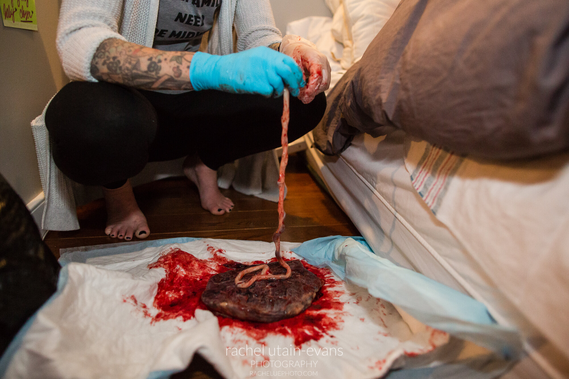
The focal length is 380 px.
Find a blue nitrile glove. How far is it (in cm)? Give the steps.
Location: (246, 72)
Endpoints: (189, 70), (301, 74)
Span in the image = √((301 − 189)² + (74 − 70)²) = 112 px
True span ≈ 19.3 cm
Depth = focal length × true span / span in the image = 380 × 19.3 / 112 = 65.5 cm
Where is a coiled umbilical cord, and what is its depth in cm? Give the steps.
Location: (281, 207)
Endpoints: (264, 279), (288, 90)
Span in the image = √((288 − 264)² + (279 − 90)²) = 191 px
True span ≈ 34.4 cm
Depth = focal length × true span / span in the image = 380 × 34.4 / 191 = 68.4 cm
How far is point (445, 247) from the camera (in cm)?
56.9
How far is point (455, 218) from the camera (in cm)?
54.2
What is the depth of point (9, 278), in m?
0.457
